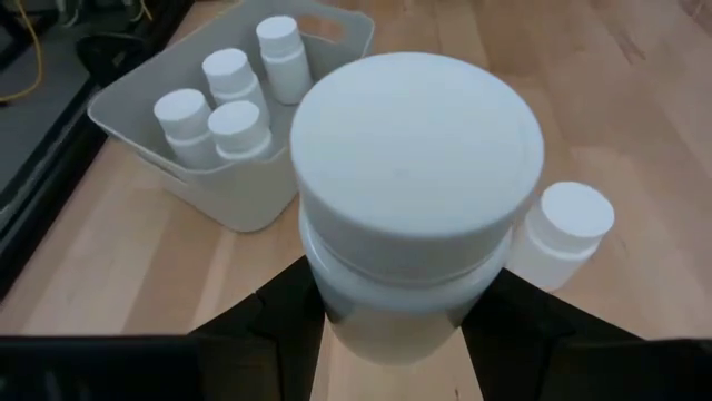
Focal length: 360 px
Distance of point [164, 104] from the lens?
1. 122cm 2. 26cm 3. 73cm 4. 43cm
2
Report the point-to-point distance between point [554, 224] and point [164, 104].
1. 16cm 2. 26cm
2
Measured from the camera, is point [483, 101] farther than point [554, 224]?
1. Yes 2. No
2
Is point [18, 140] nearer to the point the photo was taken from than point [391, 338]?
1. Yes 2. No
2
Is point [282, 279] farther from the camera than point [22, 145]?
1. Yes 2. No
2
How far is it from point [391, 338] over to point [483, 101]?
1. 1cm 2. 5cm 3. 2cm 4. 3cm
2
